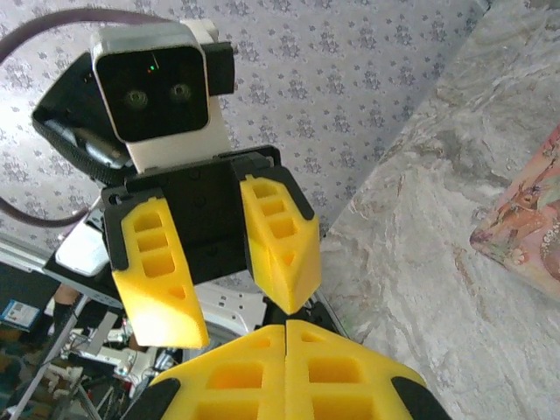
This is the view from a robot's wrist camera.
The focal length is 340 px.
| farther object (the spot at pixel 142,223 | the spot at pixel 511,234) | the spot at pixel 511,234 |
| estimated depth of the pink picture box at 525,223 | 32.3 centimeters |
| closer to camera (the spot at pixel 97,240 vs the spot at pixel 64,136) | the spot at pixel 64,136 |
